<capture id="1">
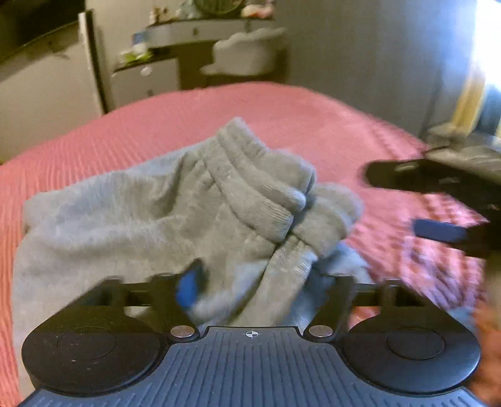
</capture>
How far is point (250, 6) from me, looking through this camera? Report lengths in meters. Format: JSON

{"result_m": 1.473}

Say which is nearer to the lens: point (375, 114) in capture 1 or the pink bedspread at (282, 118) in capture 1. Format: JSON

{"result": "pink bedspread at (282, 118) in capture 1"}

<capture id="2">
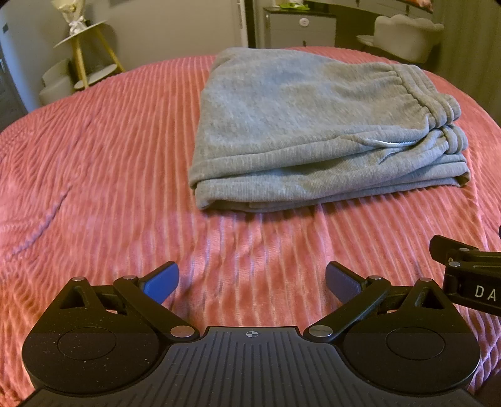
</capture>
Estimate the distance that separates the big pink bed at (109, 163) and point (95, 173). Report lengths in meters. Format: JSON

{"result_m": 0.026}

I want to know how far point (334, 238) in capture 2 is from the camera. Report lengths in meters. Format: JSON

{"result_m": 0.202}

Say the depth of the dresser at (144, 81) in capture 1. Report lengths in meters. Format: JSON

{"result_m": 1.279}

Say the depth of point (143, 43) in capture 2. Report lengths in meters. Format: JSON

{"result_m": 1.466}

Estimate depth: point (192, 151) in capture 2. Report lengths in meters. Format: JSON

{"result_m": 0.275}

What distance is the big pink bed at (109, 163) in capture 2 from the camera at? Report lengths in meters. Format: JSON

{"result_m": 0.278}

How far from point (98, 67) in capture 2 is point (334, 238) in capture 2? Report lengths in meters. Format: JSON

{"result_m": 2.385}

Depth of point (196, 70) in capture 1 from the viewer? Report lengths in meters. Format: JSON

{"result_m": 1.446}

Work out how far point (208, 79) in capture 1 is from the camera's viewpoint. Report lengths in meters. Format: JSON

{"result_m": 1.527}

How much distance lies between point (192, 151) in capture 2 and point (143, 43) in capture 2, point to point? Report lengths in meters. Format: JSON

{"result_m": 1.959}

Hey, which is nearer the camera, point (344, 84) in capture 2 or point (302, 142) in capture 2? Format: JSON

{"result": "point (302, 142) in capture 2"}

